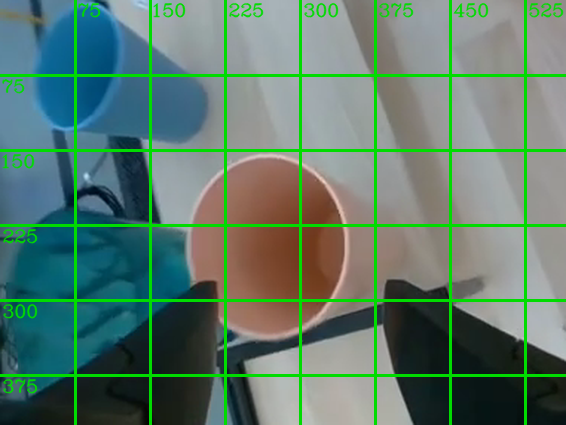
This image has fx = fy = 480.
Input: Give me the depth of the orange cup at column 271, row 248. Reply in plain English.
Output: About 26.0 cm.
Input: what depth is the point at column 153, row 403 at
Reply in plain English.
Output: Depth: 5.9 cm.
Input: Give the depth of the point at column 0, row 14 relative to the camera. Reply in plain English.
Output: The camera is 221.8 cm from the point at column 0, row 14.
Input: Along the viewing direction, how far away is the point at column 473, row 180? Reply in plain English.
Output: It's 42.4 cm away.
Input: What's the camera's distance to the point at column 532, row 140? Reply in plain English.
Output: Approximately 40.6 cm.
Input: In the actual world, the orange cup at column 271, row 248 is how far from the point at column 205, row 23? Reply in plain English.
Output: Close to 22.2 cm.
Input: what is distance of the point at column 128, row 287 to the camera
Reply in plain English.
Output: About 20.3 cm from the camera.
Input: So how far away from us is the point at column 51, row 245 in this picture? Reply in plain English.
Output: Looks like 22.7 cm.
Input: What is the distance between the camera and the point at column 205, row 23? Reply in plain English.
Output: Somewhere near 38.8 cm.
